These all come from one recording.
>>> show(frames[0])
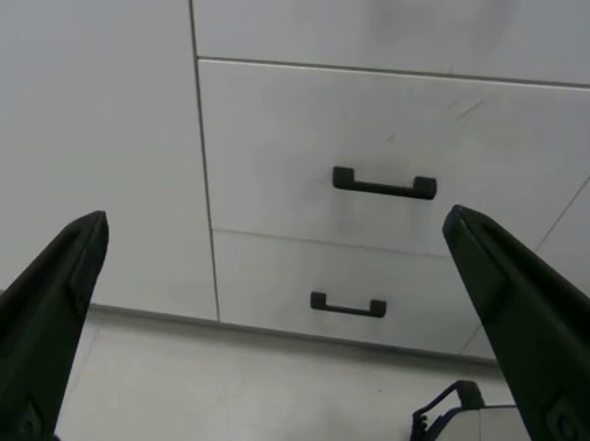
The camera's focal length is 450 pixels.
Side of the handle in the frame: right.
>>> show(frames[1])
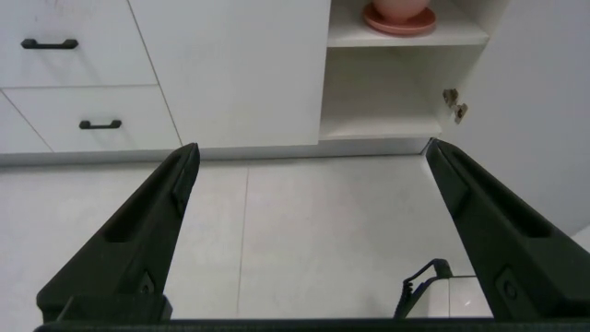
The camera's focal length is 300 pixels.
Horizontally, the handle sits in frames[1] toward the left.
